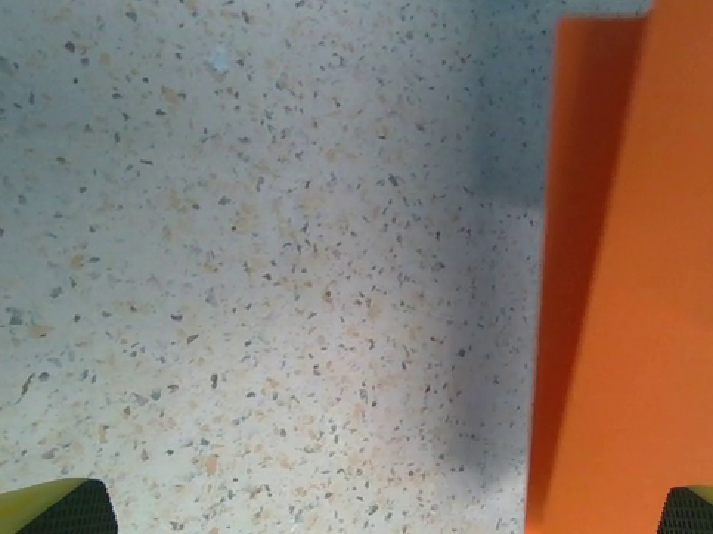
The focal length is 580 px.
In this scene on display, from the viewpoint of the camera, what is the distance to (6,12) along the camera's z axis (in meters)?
0.146

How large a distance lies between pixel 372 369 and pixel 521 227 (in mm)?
103

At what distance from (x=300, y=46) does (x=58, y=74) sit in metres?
0.076

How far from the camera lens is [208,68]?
0.578 feet

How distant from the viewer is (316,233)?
195mm

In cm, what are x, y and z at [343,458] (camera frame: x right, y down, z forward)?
(-0.5, 6.6, 19.5)

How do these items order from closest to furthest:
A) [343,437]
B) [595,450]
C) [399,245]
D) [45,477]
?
1. [45,477]
2. [595,450]
3. [343,437]
4. [399,245]

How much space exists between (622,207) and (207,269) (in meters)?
0.120

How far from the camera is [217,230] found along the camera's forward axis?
0.174 metres

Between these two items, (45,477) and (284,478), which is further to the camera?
(284,478)

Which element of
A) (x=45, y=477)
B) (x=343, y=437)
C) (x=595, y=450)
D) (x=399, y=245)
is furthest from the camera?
(x=399, y=245)

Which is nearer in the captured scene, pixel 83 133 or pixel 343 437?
pixel 83 133

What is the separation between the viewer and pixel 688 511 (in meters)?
0.081

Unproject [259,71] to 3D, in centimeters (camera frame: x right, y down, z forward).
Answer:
(-3.1, -6.2, 18.6)

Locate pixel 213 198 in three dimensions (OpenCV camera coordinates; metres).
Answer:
(-0.043, -0.020, 0.174)

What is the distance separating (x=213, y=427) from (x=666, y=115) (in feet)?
0.503

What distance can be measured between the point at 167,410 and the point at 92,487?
0.075m

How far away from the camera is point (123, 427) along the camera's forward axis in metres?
0.154

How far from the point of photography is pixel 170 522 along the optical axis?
0.160 metres

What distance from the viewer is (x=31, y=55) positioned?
14.9 centimetres

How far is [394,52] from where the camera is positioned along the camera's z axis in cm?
22.0

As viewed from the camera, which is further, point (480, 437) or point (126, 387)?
point (480, 437)

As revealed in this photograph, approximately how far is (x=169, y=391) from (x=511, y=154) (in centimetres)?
17.7
